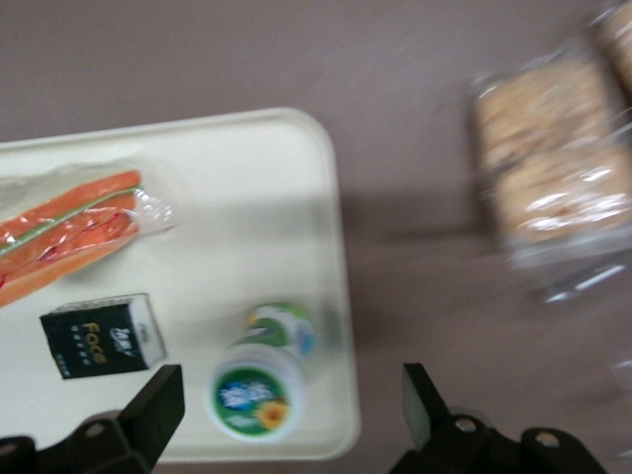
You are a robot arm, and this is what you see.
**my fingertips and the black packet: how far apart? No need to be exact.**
The separation between the fingertips and the black packet measures 19 centimetres.

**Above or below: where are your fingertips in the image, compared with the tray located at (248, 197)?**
The fingertips appear below the tray located at (248, 197) in the image.

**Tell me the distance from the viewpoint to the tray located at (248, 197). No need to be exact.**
The distance from the camera to the tray is 27 centimetres.

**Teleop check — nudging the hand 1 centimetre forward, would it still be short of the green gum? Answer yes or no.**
Yes.

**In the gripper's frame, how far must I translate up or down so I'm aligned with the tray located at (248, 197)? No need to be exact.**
The gripper's vertical error to the tray located at (248, 197), expressed in its own frame, is 7 centimetres up.

